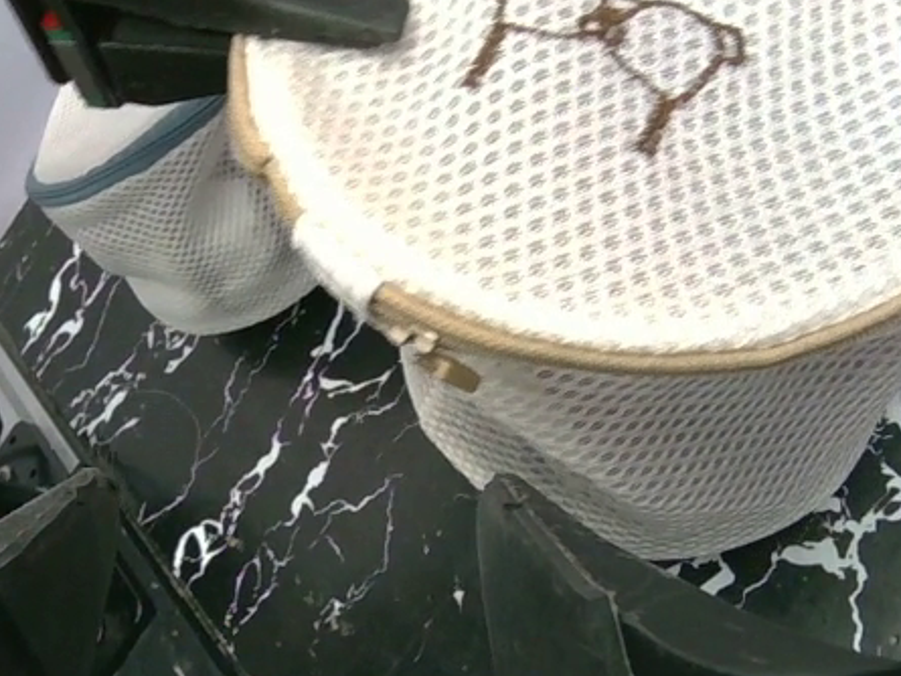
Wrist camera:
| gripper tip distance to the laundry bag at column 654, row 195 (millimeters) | 90 |
